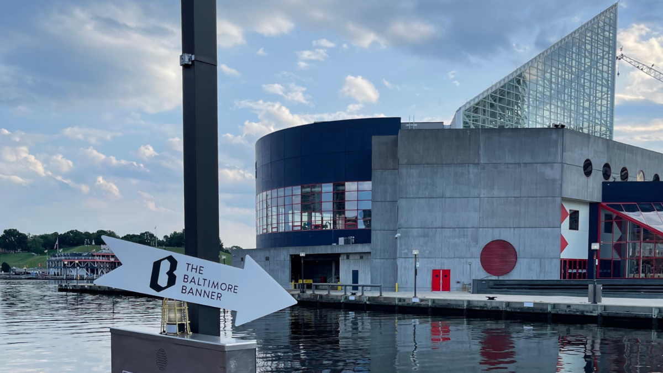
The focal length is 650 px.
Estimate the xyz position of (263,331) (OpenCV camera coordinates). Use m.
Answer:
(-3.30, 7.01, 31.64)

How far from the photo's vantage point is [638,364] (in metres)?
20.4

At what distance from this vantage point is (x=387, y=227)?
60469 mm

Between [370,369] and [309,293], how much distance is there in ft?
119

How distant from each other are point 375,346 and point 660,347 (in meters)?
10.8

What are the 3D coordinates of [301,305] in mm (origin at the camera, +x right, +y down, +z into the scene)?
(-2377, 9552, 52562)

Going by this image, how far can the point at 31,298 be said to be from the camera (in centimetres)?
7019

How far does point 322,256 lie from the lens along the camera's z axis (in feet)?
229

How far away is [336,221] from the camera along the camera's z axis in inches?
2758

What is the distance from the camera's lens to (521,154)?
186 feet

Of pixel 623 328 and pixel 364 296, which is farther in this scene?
pixel 364 296

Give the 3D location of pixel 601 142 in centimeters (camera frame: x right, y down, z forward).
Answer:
(2541, -416, 6153)

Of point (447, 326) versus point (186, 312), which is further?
point (447, 326)

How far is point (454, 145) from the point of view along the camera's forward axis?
188 ft

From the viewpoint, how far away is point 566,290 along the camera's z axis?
49.9 meters

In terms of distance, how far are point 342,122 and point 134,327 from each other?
6135cm

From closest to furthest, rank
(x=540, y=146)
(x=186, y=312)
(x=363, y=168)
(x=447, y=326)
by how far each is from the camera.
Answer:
(x=186, y=312) < (x=447, y=326) < (x=540, y=146) < (x=363, y=168)

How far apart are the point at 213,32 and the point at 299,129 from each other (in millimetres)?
64758

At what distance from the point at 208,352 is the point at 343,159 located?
62124 mm

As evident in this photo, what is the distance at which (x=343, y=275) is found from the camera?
65000mm

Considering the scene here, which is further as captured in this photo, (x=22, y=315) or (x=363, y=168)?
(x=363, y=168)

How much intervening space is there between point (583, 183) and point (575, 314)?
85.9 feet

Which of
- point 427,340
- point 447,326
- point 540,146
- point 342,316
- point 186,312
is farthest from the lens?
point 540,146
